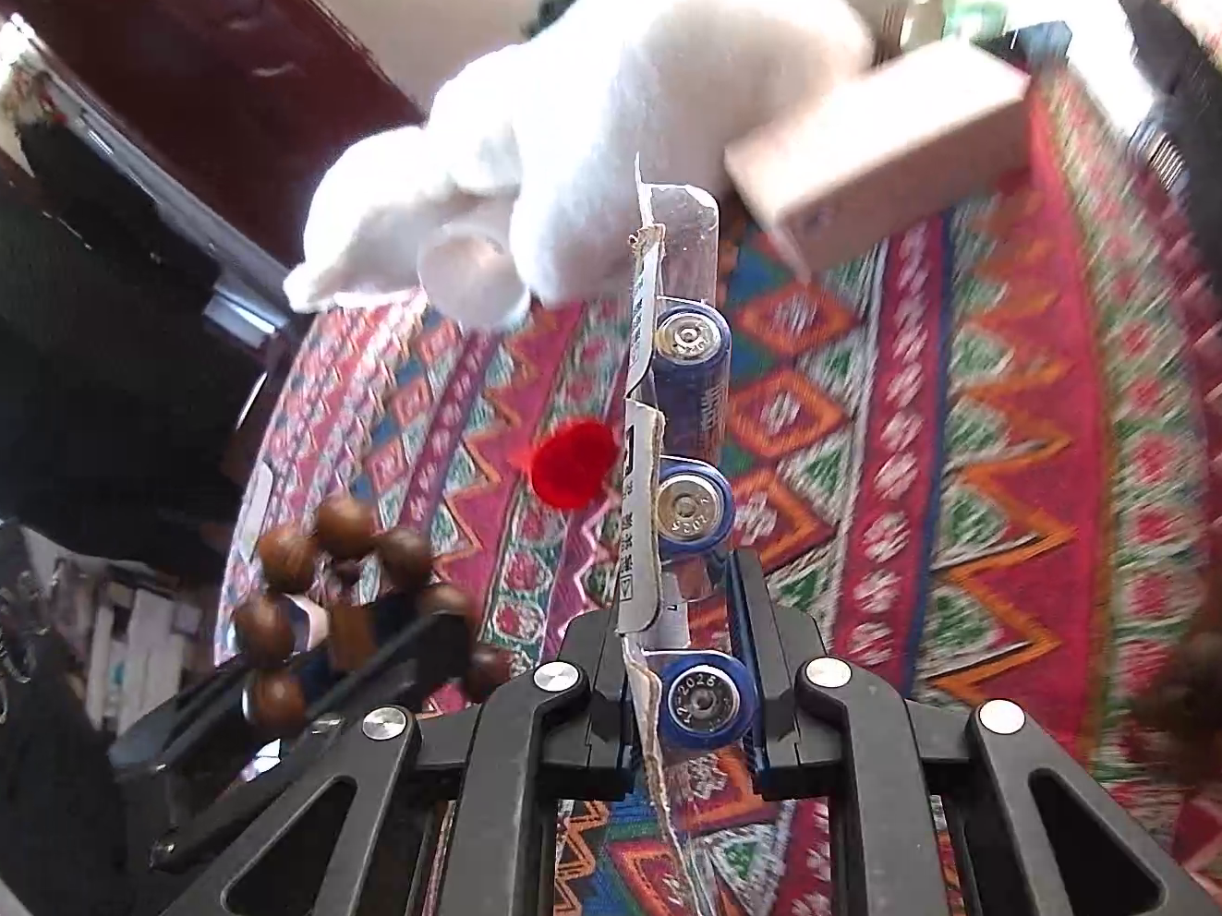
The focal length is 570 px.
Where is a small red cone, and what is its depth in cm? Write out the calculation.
Position in the image: (572, 463)
Edges: (551, 505), (589, 420)
Apparent size = √((589 − 551)² + (505 − 420)²) = 93 px
Real size ≈ 3.5 cm
Depth = focal length × real size ÷ apparent size = 570 × 3.5 ÷ 93 = 21.5 cm
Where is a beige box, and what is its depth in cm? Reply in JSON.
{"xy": [889, 149], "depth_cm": 16.9}
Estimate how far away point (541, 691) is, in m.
0.075
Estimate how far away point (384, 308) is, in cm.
37.4
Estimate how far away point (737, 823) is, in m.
0.128
